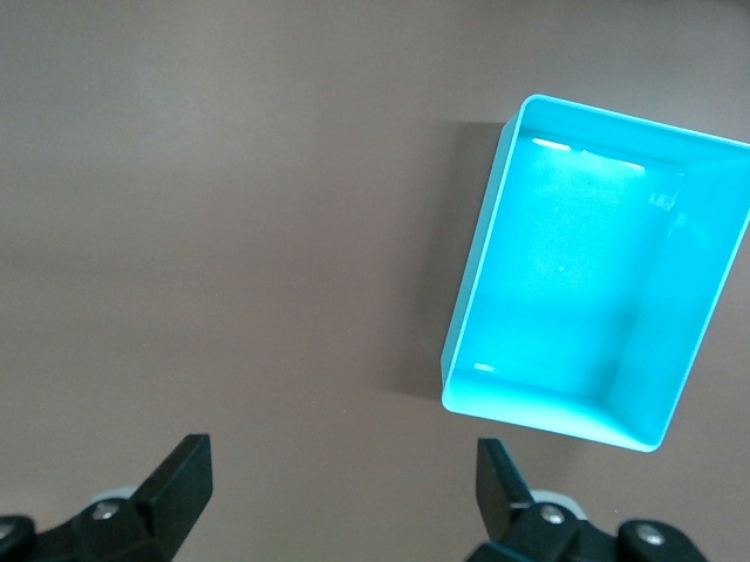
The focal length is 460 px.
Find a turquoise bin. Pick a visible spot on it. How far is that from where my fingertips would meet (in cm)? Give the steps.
Where the fingertips would meet: at (347, 447), depth ≈ 16.4 cm
Turquoise bin: at (613, 223), depth ≈ 53.4 cm
Forward = object depth − fingertip depth = 53.4 − 16.4 = 37.0 cm
Right of the fingertips ≈ 29.0 cm
Down from the fingertips ≈ -13.1 cm
Total distance = √(forward² + right² + down²) = √(37.0² + 29.0² + (-13.1)²) = 48.8 cm
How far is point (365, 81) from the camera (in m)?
0.505
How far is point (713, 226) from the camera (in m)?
0.469
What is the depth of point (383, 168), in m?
0.524
